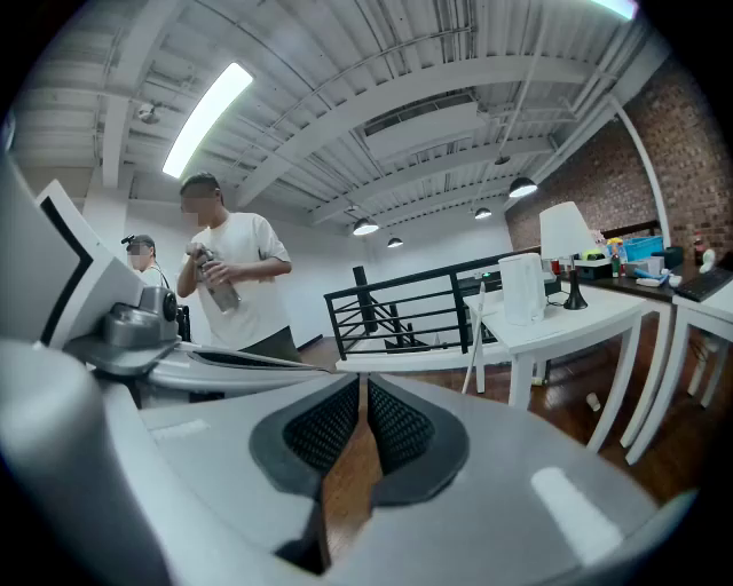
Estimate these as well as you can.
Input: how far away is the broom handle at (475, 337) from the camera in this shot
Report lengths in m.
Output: about 0.657 m
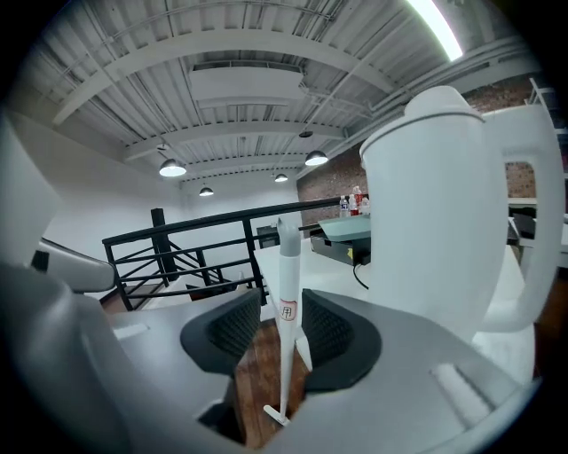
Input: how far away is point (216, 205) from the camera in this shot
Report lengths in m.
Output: about 5.395 m
